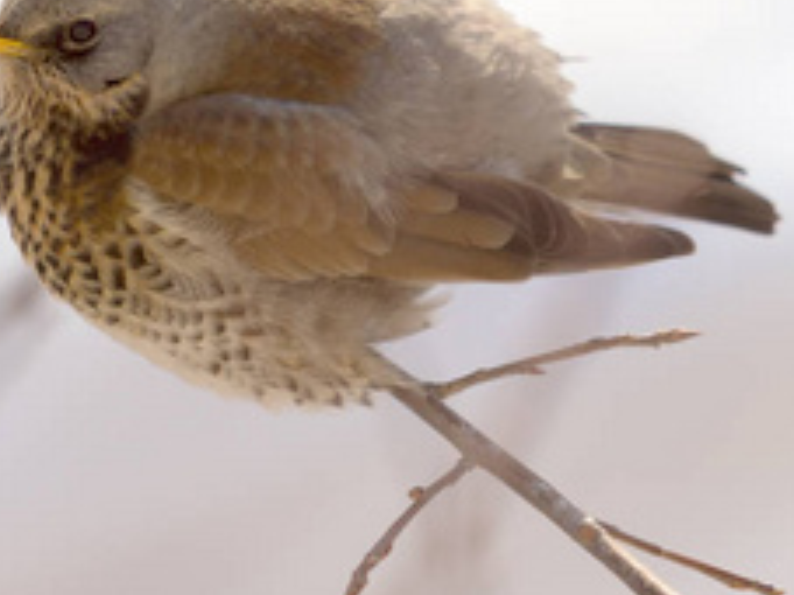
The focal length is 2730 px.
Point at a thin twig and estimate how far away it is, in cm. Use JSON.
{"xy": [561, 355], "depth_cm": 62.8}
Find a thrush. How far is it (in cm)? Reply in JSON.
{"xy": [302, 155], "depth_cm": 69.9}
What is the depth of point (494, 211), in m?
0.690
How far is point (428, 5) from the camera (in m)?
0.732
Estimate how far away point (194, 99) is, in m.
0.717
